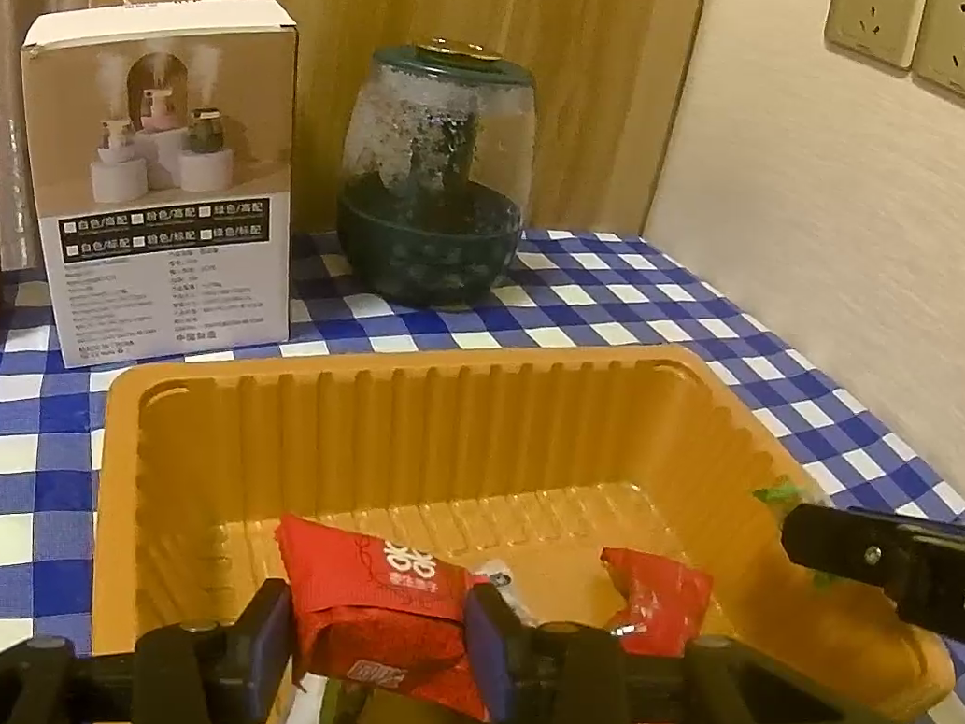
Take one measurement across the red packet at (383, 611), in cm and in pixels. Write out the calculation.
True size ≈ 3.3 cm
Endpoints: (366, 683), (400, 544)
Size in pixels = √((400 - 366)² + (683 - 544)²) = 143 px
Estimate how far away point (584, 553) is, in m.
0.296
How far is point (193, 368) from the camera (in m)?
0.262
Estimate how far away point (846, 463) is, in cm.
37.8
